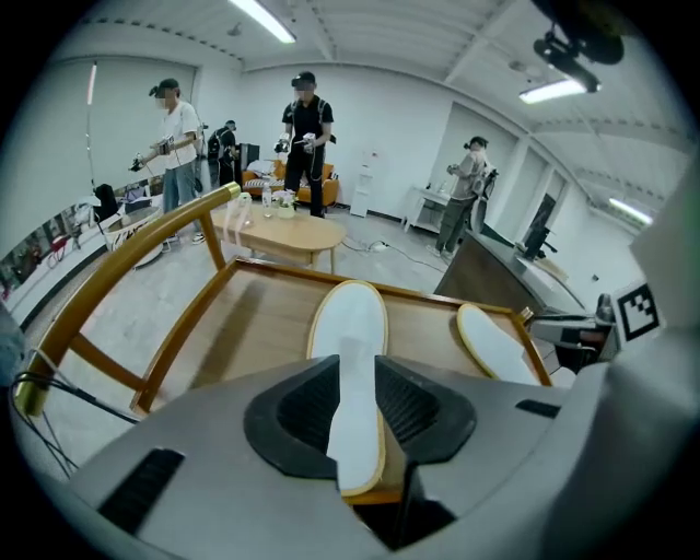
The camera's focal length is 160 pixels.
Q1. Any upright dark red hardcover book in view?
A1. no

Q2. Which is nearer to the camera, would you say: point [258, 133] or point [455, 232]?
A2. point [455, 232]

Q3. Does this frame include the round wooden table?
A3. yes

